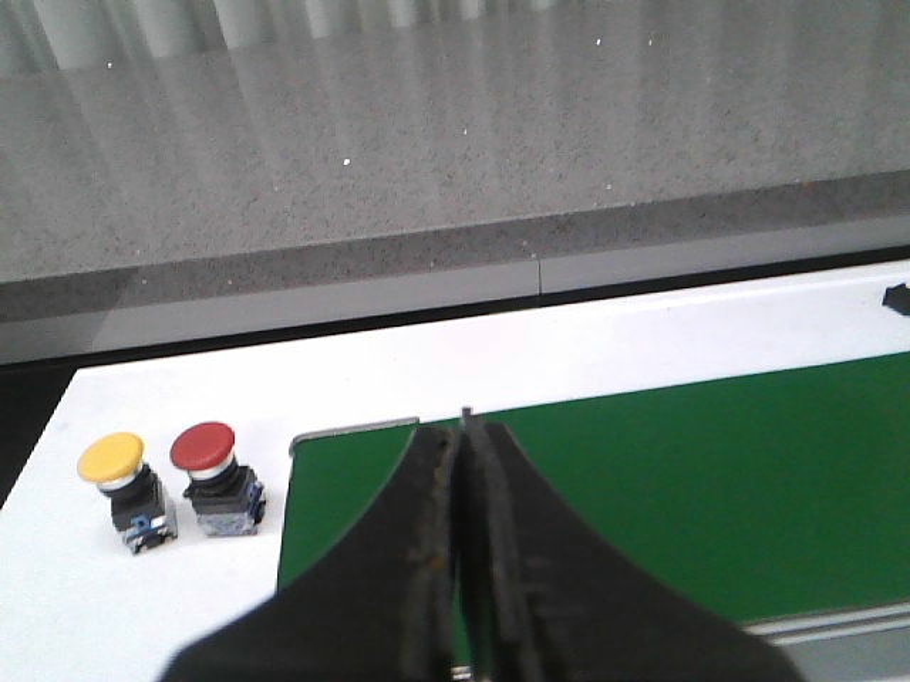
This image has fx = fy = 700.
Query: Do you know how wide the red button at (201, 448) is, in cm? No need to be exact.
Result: 4 centimeters or so.
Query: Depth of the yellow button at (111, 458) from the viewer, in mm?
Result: Around 425 millimeters.
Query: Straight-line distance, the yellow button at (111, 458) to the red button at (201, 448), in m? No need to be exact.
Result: Around 0.05 meters, point to point.
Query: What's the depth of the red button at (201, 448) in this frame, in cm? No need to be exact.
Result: The red button at (201, 448) sits about 42 centimeters away.
